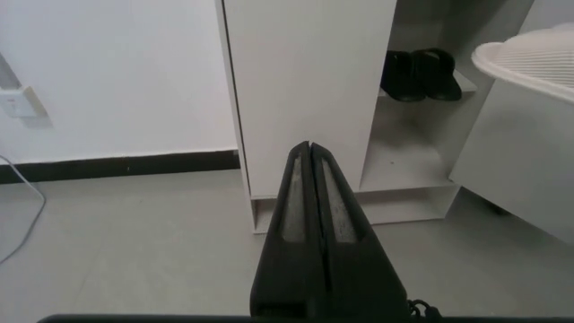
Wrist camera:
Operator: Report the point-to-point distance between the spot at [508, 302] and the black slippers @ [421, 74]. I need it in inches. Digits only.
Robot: 24.0
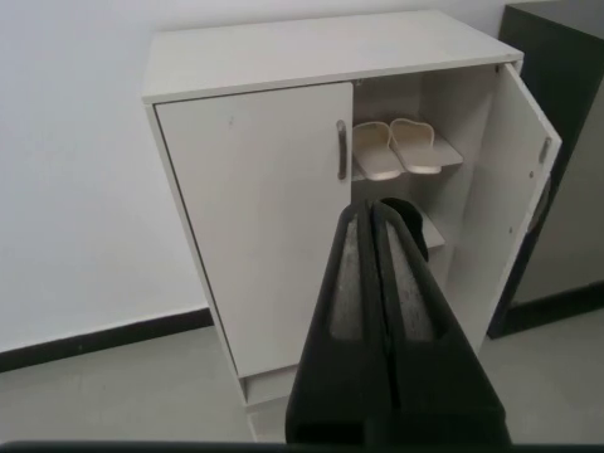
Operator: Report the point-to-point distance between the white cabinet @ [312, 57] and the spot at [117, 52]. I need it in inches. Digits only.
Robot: 16.2
